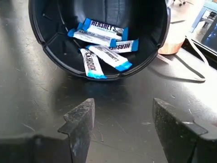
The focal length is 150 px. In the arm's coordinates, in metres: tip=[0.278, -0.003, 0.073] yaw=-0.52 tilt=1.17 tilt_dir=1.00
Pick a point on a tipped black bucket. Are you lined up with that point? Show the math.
Tipped black bucket: at (57, 54)
Going straight down, the gripper lands at: (109, 151)
Gap right in the picture ~ -0.086 m
Gap up in the picture ~ 0.122 m
Picture right, in the arm's axes = (cos(yaw), sin(yaw)) = (cos(-0.52), sin(-0.52)) = (0.868, -0.497)
Picture up, in the arm's axes = (-sin(yaw), cos(yaw)) = (0.497, 0.868)
Move = gap right * picture right + gap up * picture up = -0.086 * (0.868, -0.497) + 0.122 * (0.497, 0.868) = (-0.014, 0.149) m
Target = tip + move = (0.278, -0.003) + (-0.014, 0.149) = (0.264, 0.146) m
Length of the move = sqrt((-0.014)**2 + 0.149**2) = 0.150 m
Lined up (within 0.02 m)? 0.150 >= 0.02, so no
